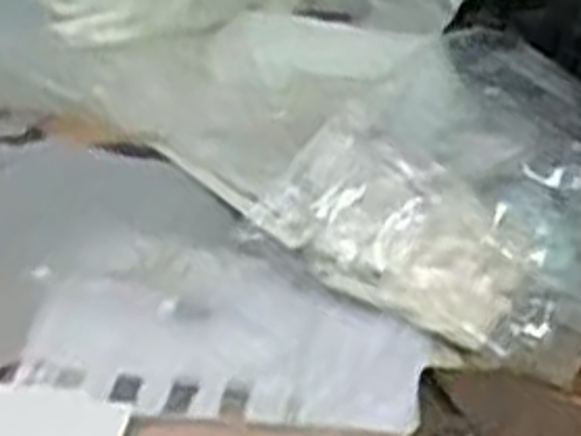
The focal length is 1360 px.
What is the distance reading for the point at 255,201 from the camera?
1123 mm

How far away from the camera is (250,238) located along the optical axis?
1.10 meters

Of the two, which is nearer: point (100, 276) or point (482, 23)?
point (100, 276)

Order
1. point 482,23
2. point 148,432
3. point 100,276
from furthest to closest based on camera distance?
1. point 482,23
2. point 100,276
3. point 148,432

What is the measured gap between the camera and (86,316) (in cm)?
100.8

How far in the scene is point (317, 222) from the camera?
1.07m

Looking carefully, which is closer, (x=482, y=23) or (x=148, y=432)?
(x=148, y=432)

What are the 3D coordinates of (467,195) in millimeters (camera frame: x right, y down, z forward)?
(142, -18, 1085)

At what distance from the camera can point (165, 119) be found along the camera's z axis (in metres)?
1.21

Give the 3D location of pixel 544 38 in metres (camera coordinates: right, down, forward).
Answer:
(0.220, -0.156, 1.163)

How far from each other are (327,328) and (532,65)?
0.31 m

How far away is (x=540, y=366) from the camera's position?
985mm

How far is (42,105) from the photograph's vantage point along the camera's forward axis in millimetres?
1220

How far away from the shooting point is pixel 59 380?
0.99m

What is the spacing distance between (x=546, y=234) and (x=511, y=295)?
0.08 meters

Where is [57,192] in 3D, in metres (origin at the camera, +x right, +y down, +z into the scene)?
(-0.186, -0.020, 1.111)

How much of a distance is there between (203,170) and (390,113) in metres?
0.17

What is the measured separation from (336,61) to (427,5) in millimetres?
297

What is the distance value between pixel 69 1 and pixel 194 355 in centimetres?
59.7

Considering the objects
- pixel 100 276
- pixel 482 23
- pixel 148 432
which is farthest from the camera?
pixel 482 23

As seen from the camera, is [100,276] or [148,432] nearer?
[148,432]

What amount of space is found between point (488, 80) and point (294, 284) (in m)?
0.26

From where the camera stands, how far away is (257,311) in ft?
3.42
